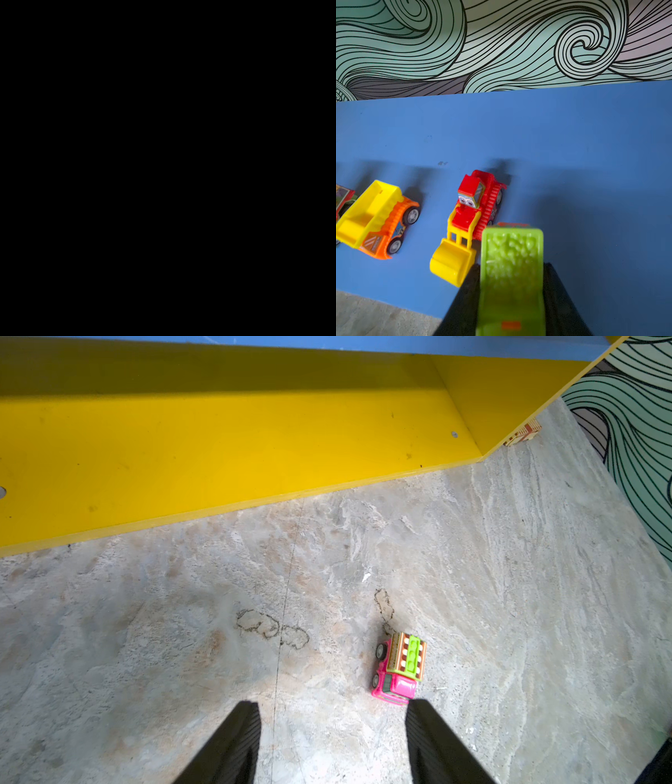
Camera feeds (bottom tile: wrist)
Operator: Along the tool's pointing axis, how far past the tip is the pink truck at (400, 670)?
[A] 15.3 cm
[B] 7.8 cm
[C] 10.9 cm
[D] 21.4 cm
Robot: [B]
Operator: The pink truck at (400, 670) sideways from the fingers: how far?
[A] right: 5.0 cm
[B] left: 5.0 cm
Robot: [A]
